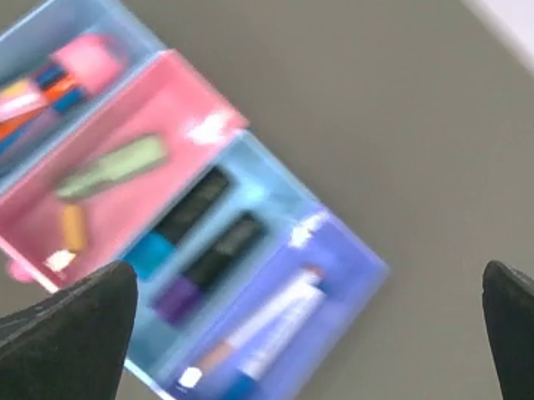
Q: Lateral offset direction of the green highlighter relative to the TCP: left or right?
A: left
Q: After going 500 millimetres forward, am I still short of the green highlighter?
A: no
